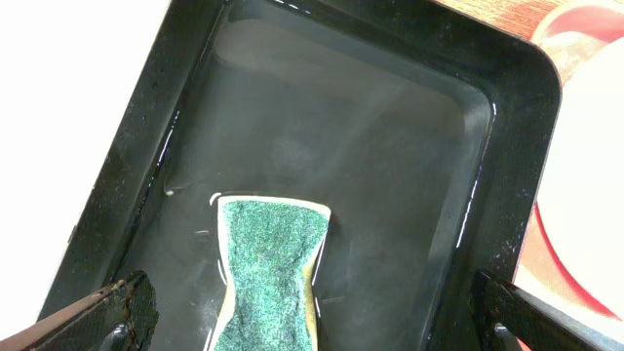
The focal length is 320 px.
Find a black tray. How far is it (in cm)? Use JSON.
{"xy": [367, 107], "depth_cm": 18.2}
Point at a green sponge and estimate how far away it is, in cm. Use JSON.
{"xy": [271, 227], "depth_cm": 14.6}
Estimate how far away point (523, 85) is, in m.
0.17
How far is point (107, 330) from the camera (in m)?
0.08
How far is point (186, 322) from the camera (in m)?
0.16
